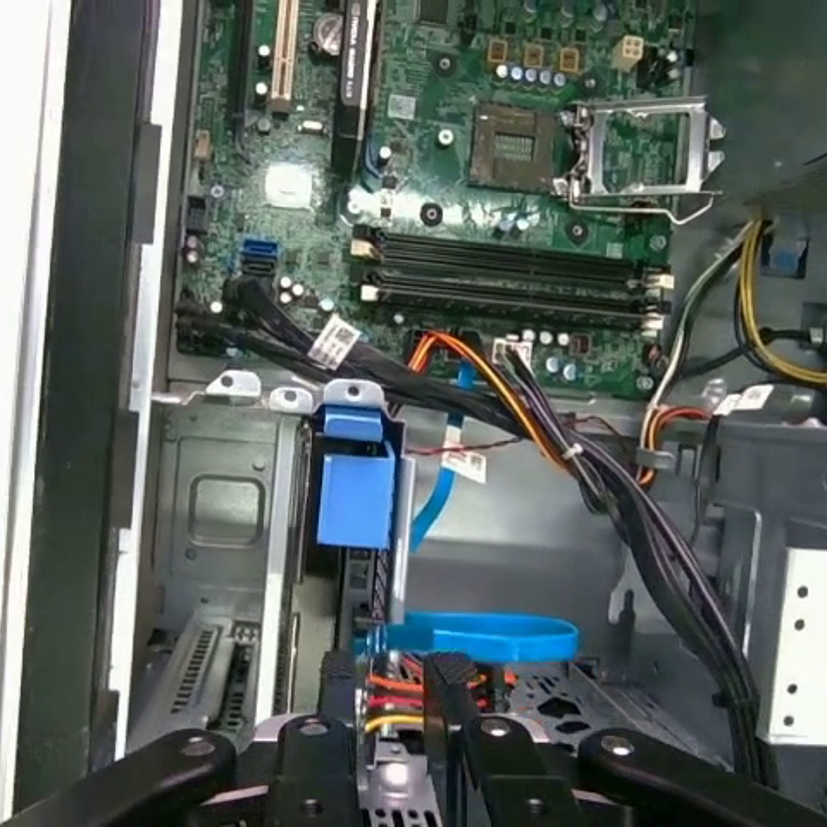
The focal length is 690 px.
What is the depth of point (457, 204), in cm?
34.3
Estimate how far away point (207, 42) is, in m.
0.331
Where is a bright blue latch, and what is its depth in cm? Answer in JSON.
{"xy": [359, 483], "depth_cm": 20.0}
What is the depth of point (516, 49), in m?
0.342
